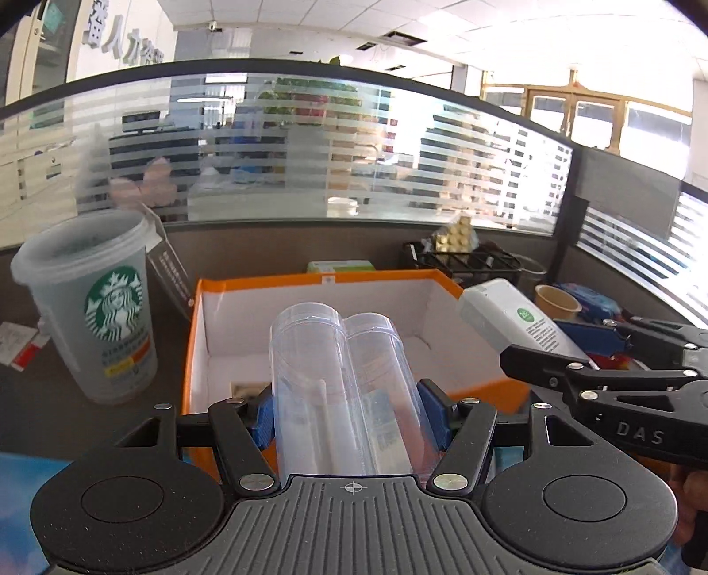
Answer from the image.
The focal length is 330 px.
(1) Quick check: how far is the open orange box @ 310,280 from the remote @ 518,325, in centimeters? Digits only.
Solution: 23.5
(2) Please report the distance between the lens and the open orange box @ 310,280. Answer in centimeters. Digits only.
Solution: 35.7
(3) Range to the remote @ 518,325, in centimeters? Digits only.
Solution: 17.5
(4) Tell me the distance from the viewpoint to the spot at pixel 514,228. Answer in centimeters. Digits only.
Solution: 57.5
